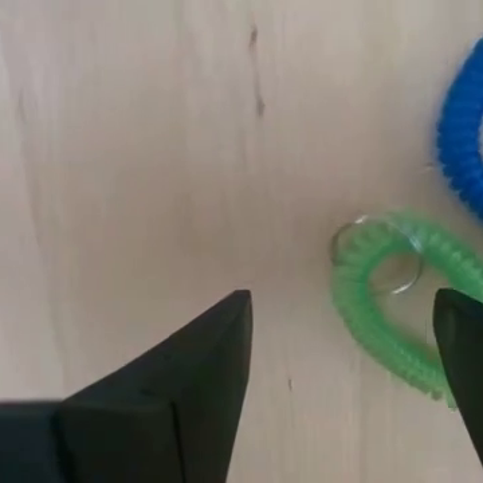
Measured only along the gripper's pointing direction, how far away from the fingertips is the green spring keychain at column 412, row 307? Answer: About 0.015 metres, forward only.
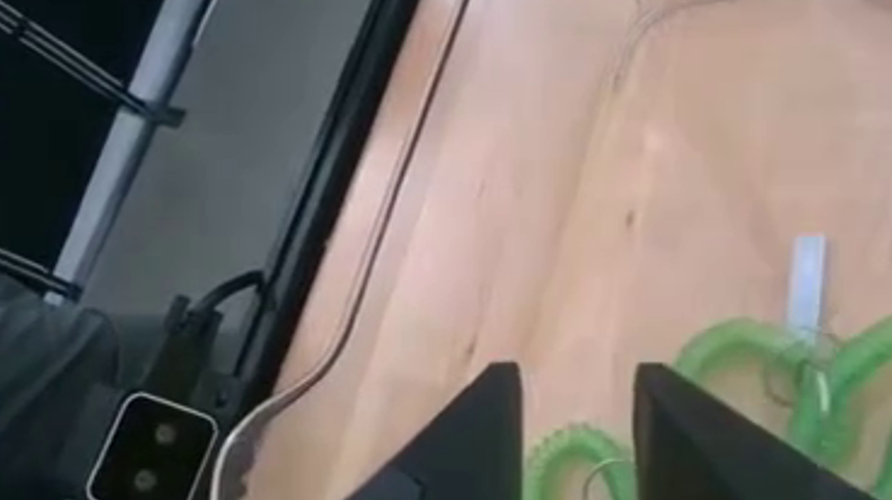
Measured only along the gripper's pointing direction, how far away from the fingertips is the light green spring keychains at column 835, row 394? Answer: About 0.099 metres, forward only.
